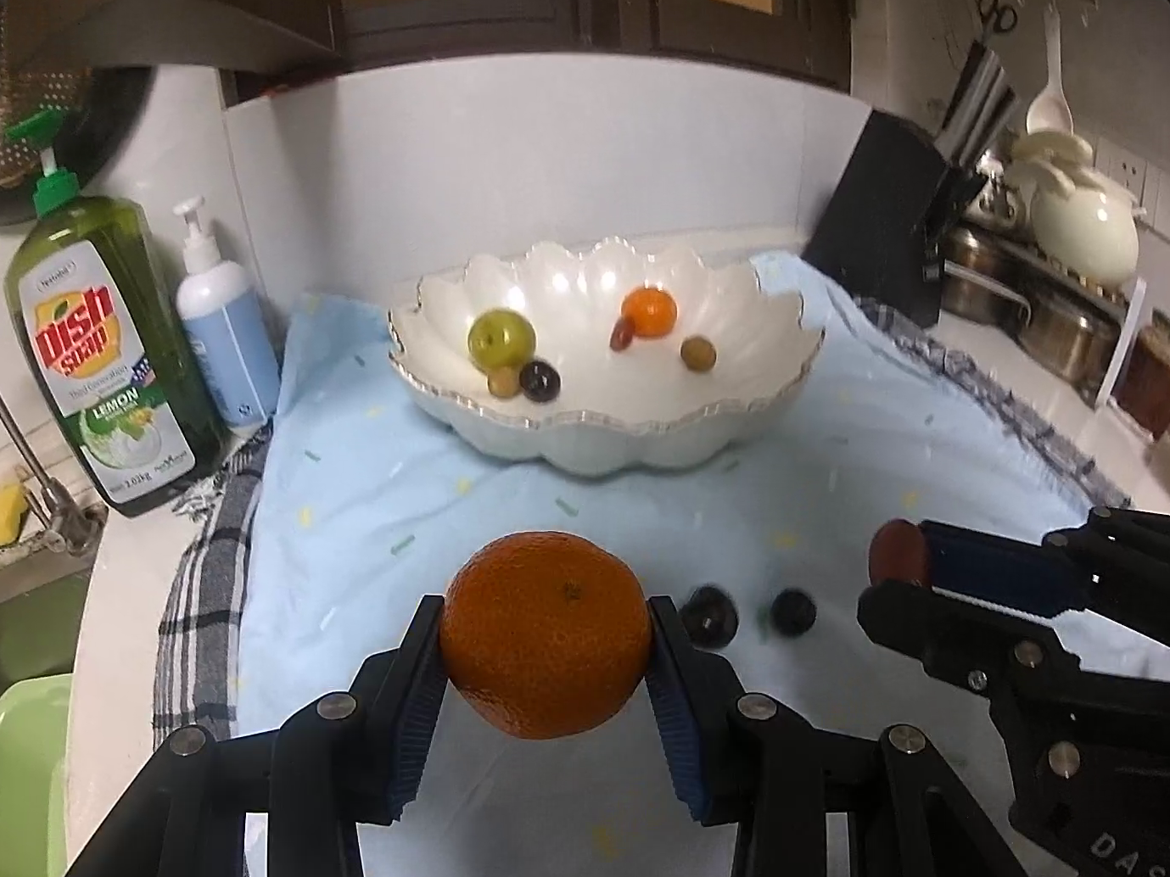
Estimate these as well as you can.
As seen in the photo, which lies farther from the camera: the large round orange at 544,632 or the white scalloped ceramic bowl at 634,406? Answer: the white scalloped ceramic bowl
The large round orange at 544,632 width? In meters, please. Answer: 0.042 meters
